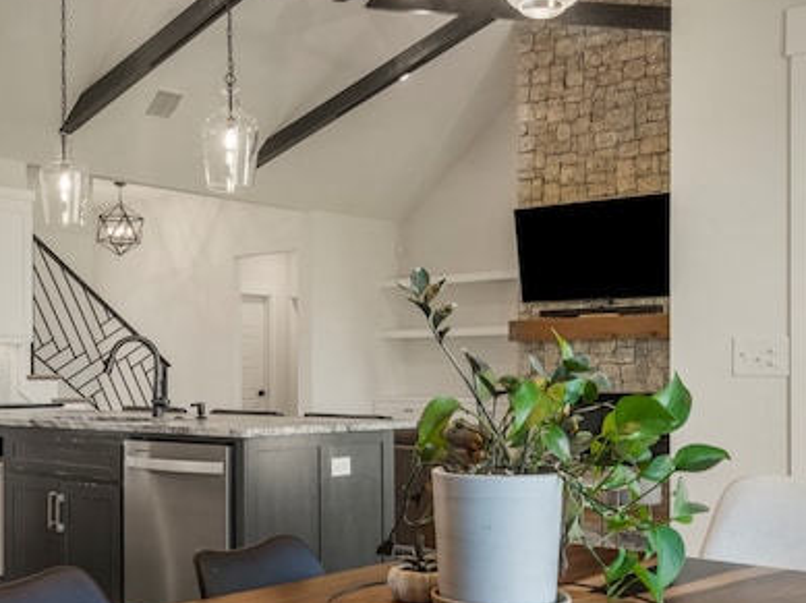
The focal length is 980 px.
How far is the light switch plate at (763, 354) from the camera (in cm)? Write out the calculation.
Endpoints: (731, 357), (788, 357)
Actual span ≈ 19.0 cm
Span in the image = 788 - 731 = 57 px
Distance from the camera = focal length · actual span / span in the image = 980 · 19.0 / 57 = 326.7 cm
